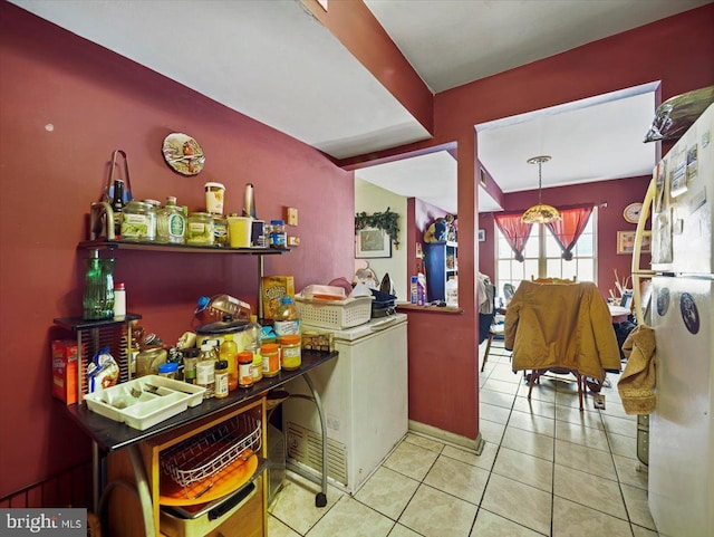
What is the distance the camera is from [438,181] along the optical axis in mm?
3637

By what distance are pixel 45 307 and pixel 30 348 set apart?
14 cm

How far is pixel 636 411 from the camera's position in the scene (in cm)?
127

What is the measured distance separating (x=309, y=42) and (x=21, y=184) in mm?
1142

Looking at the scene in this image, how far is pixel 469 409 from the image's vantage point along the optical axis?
1990 millimetres

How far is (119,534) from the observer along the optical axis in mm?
1043

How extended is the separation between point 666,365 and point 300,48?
6.24ft

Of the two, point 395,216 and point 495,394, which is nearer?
point 495,394

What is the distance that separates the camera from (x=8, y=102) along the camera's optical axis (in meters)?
1.00

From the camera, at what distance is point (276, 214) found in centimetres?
195

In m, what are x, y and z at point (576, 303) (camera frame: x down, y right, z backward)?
(0.26, 1.68, -2.29)

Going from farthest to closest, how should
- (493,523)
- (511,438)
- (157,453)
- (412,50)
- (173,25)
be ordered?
(511,438) > (412,50) > (493,523) > (173,25) > (157,453)

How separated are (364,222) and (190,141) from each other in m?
3.43

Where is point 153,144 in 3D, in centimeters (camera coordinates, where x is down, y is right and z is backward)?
(-56, -92, -136)

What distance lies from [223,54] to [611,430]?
3314mm

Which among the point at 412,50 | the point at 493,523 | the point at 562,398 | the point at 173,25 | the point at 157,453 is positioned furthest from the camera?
the point at 562,398

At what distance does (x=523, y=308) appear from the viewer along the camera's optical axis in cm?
242

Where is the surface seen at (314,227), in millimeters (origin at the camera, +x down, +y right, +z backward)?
(-308, -320, -2230)

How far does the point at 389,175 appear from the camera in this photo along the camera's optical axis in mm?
3404

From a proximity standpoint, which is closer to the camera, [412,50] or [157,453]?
[157,453]

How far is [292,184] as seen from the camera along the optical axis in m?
2.05

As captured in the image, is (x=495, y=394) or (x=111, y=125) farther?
(x=495, y=394)

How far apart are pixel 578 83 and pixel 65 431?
9.38 feet
